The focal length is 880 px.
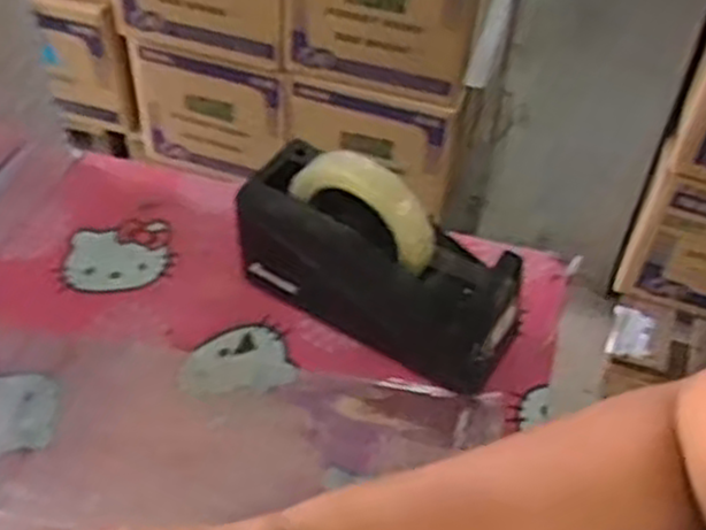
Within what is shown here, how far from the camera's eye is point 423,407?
608mm

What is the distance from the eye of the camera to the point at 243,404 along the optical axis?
0.613m

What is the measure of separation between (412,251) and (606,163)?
1.064 meters

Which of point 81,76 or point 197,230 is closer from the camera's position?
point 197,230

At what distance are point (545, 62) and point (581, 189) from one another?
27.7cm

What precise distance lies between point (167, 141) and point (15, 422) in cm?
118.8

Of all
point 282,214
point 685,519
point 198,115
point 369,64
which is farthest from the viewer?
point 198,115

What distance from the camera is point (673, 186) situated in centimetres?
137.6

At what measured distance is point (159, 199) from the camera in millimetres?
731

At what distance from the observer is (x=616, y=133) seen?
4.930ft

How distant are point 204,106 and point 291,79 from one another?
0.200 m

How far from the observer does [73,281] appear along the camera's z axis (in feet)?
2.210

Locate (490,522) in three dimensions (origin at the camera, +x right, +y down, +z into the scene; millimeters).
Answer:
(63, 119, 402)

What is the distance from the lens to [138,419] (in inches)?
23.66

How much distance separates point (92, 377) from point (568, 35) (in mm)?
1012

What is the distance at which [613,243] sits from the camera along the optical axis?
1.637 metres

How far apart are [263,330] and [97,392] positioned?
123mm

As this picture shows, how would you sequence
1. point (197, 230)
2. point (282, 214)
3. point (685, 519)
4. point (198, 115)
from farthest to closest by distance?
point (198, 115) > point (197, 230) > point (282, 214) > point (685, 519)

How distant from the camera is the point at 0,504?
56.0cm

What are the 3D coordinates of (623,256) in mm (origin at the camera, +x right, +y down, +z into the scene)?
(475, -14, 1518)

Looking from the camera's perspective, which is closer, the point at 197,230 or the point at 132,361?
the point at 132,361

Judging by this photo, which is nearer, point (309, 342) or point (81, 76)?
point (309, 342)

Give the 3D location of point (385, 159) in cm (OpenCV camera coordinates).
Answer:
(6.1, -19.6, 162.5)
